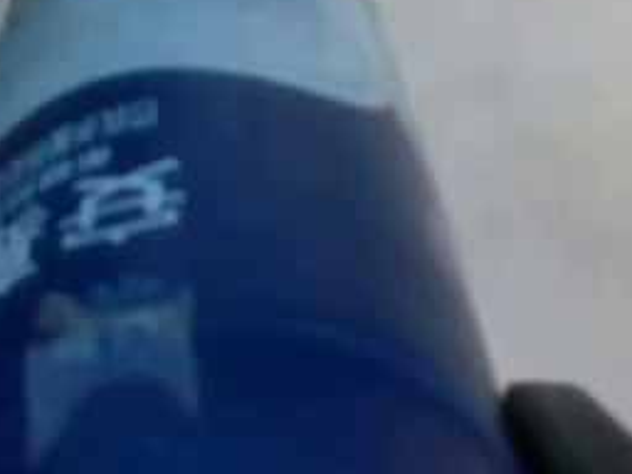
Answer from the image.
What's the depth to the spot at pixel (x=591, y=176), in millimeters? Approx. 428 mm.
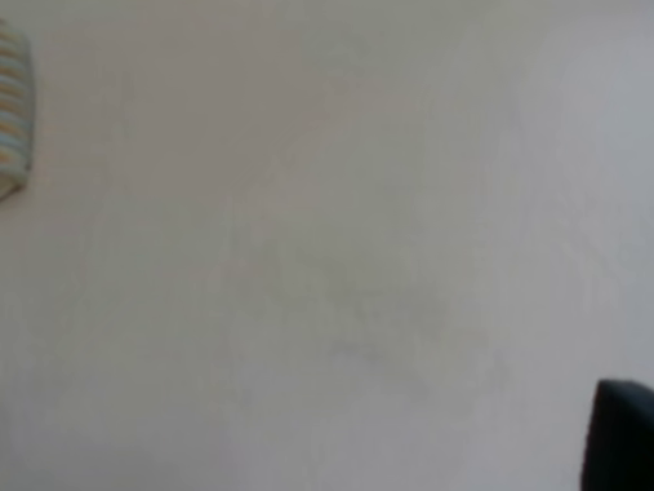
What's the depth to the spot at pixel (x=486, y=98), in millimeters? Approx. 527 mm.
